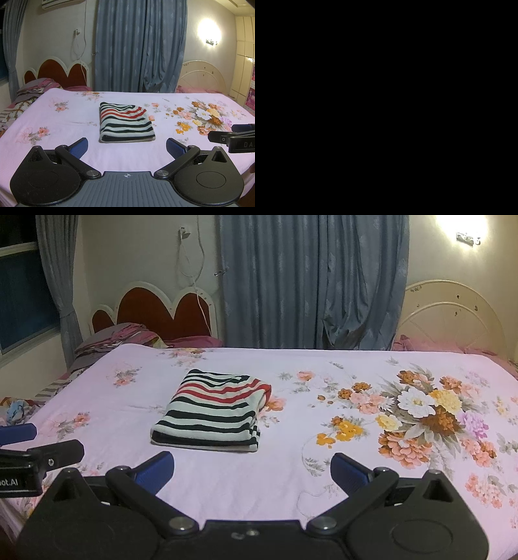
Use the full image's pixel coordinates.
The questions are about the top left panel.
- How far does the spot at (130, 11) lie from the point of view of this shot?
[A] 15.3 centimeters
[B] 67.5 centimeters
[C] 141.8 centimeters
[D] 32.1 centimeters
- [C]
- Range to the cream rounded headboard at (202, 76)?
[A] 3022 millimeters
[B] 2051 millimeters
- [B]
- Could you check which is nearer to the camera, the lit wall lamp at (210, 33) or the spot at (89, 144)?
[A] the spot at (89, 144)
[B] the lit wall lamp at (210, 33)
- [A]
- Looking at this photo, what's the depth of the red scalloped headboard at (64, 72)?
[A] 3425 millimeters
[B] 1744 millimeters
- [B]
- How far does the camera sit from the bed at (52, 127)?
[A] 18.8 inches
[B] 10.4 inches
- [A]
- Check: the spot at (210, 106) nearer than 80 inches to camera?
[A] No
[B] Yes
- [B]
